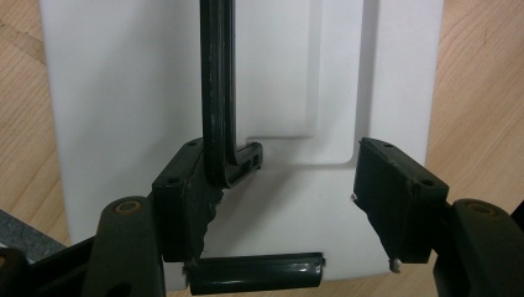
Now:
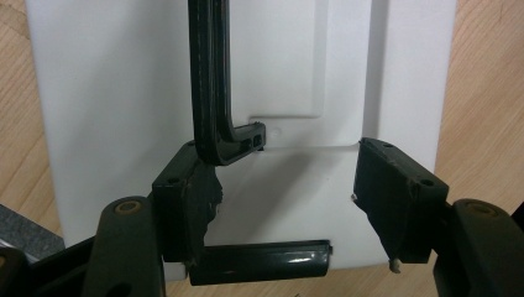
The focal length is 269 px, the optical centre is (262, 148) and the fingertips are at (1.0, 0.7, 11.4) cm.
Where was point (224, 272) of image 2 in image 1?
[222, 282]
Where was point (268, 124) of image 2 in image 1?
[265, 144]
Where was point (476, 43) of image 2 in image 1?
[462, 66]
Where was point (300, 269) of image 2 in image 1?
[295, 279]
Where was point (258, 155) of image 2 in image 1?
[256, 173]
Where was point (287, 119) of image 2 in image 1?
[282, 139]
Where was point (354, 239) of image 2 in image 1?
[347, 248]
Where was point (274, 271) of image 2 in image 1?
[270, 281]
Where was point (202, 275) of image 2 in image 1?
[201, 285]
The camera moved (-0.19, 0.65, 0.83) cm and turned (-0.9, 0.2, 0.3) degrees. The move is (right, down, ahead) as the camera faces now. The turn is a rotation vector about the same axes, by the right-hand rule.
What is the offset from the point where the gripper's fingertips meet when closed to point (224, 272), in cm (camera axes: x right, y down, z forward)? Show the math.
In image 1: (222, 282)
Lens distortion: small
Corrected for the turn = (222, 282) rotated by (0.9, -0.2, -0.3) degrees = (222, 277)
Disparity in y = 277 - 272 = 5 px, too small to triangulate
Depth by eye ≈ 12.7 cm
Right of the camera = (x - centre x) · depth / focal length = (224 - 262) · 12.7 / 269 = -1.8 cm
Down from the camera = (y - centre y) · depth / focal length = (272 - 148) · 12.7 / 269 = 5.9 cm
Offset = (right, down, depth) - fingertips = (-1.8, 5.9, 12.7) - (1.0, 0.7, 11.4) = (-2.8, 5.2, 1.3) cm
Would the fingertips close on that exact spot? no
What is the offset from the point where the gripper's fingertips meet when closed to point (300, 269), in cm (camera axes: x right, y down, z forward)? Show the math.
In image 1: (295, 279)
Lens distortion: small
Corrected for the turn = (295, 279) rotated by (0.9, -0.2, -0.3) degrees = (294, 274)
Disparity in x = 294 - 300 = -6 px, too small to triangulate
Depth by eye ≈ 13.1 cm
Right of the camera = (x - centre x) · depth / focal length = (300 - 262) · 13.1 / 269 = 1.9 cm
Down from the camera = (y - centre y) · depth / focal length = (269 - 148) · 13.1 / 269 = 5.9 cm
Offset = (right, down, depth) - fingertips = (1.9, 5.9, 13.1) - (1.0, 0.7, 11.4) = (0.9, 5.2, 1.7) cm
Would the fingertips close on that exact spot? no
